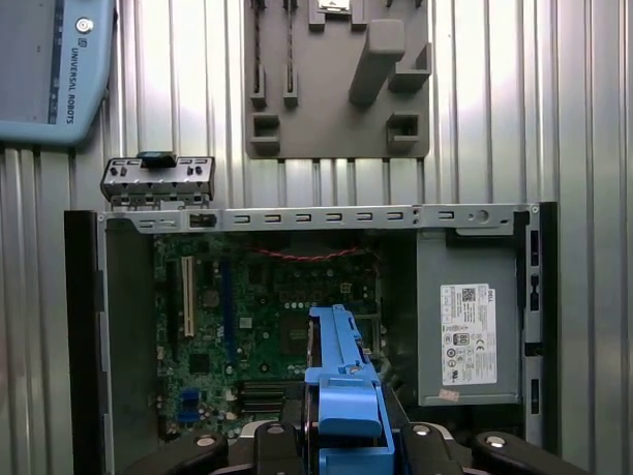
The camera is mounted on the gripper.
Q: Next, the distance between the point at (277, 68) and the point at (24, 117). In centimetres, please. Write numbers in words.
A: twenty-eight centimetres
Q: Next, the distance between the point at (396, 248) and the point at (26, 254). In centimetres, please. Write numbers in words.
A: forty-two centimetres
Q: Next, the distance between the point at (349, 68) and the point at (626, 285). In centimetres, please. Write numbers in words.
A: forty-one centimetres
Q: Depth reading at the point at (626, 285)? In centimetres, please. Write numbers in words.
A: forty-eight centimetres
